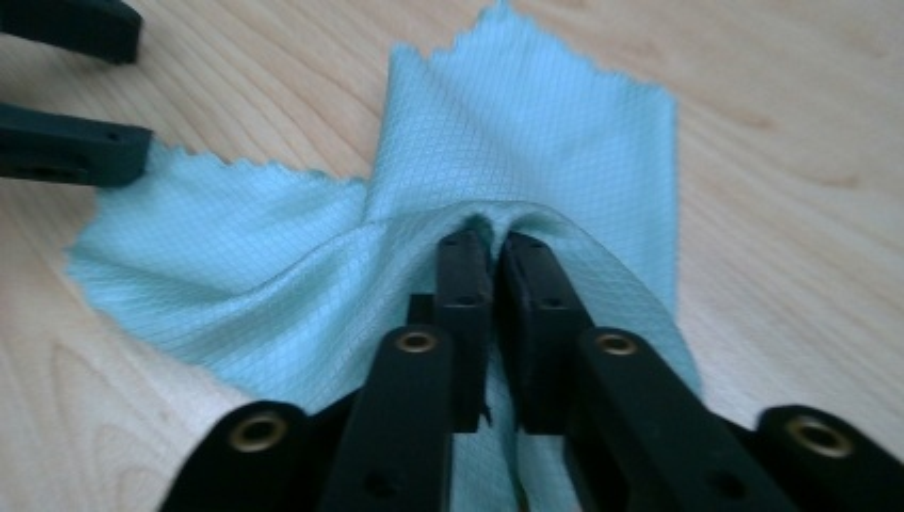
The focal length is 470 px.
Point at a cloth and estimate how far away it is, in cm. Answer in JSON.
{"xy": [534, 129], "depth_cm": 16.7}
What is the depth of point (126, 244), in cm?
15.1
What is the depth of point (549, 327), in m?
0.075
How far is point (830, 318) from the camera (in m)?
0.138
